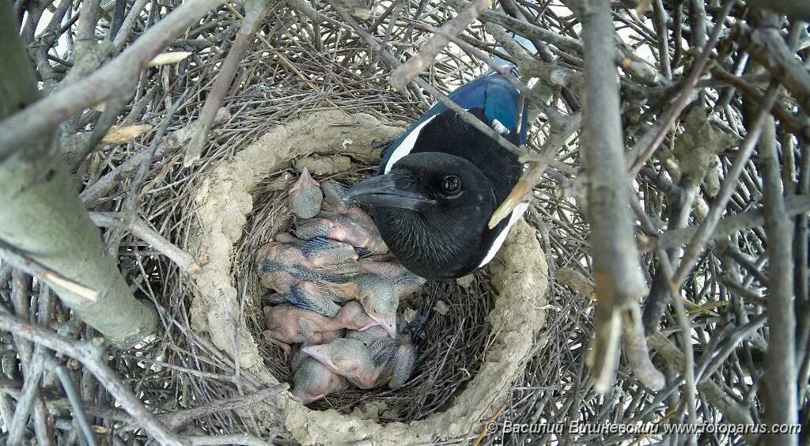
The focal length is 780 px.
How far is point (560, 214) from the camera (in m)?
0.518
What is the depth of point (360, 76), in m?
0.521
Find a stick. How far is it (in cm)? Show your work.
Location: (148, 238)
Opposite edges: (91, 212), (200, 268)
Apparent size = sqrt((200 - 91)^2 + (268 - 212)^2) = 123 px
Physical size: about 6.0 cm
Depth = focal length * physical size / apparent size = 780 * 6.0 / 123 = 38.0 cm
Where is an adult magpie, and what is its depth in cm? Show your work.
Location: (449, 183)
Opposite edges: (406, 267), (501, 76)
Apparent size = sqrt((501 - 406)^2 + (267 - 76)^2) = 213 px
Physical size: about 13.0 cm
Depth = focal length * physical size / apparent size = 780 * 13.0 / 213 = 47.6 cm
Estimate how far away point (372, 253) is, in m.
0.550
